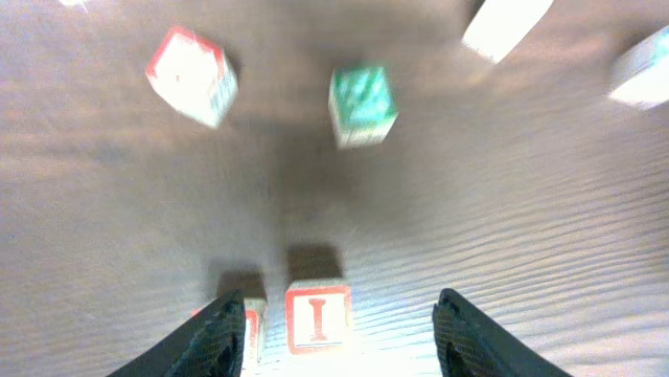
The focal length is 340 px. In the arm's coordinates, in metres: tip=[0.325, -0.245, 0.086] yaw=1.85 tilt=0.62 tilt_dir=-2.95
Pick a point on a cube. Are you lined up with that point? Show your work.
Cube: pixel (363, 110)
Spot straight below the gripper: (324, 282)
Gap right in the picture ≈ 0.018 m
Gap up in the picture ≈ 0.086 m
Picture right, in the arm's axes = (cos(yaw), sin(yaw)) = (cos(1.85), sin(1.85)) = (-0.276, 0.961)
Picture up, in the arm's axes = (-sin(yaw), cos(yaw)) = (-0.961, -0.276)
Move = gap right × picture right + gap up × picture up = 0.018 × (-0.276, 0.961) + 0.086 × (-0.961, -0.276) = (-0.088, -0.006) m
New position = tip + move = (0.325, -0.245) + (-0.088, -0.006) = (0.237, -0.251) m
Distance to move = √((-0.088)² + (-0.006)²) = 0.088 m
Lined up (within 0.02 m)? 0.088 ≥ 0.02, so no
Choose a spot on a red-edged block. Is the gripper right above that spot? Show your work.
Red-edged block: pixel (254, 304)
Spot straight below the gripper: (324, 282)
Gap right in the picture ≈ -0.036 m
Gap up in the picture ≈ -0.013 m
Picture right, in the arm's axes = (cos(yaw), sin(yaw)) = (cos(1.85), sin(1.85)) = (-0.276, 0.961)
Picture up, in the arm's axes = (-sin(yaw), cos(yaw)) = (-0.961, -0.276)
Move = gap right × picture right + gap up × picture up = -0.036 × (-0.276, 0.961) + (-0.013) × (-0.961, -0.276) = (0.022, -0.031) m
New position = tip + move = (0.325, -0.245) + (0.022, -0.031) = (0.347, -0.276) m
Distance to move = √(0.022² + (-0.031)²) = 0.038 m
Lined up (within 0.02 m)? 0.038 ≥ 0.02, so no
